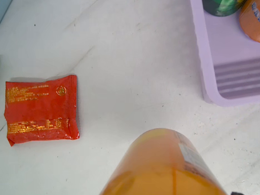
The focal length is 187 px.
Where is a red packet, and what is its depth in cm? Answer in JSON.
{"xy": [41, 110], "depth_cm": 24.5}
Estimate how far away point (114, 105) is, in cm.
25.9
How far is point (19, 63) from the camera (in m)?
0.271
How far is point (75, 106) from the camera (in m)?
0.255
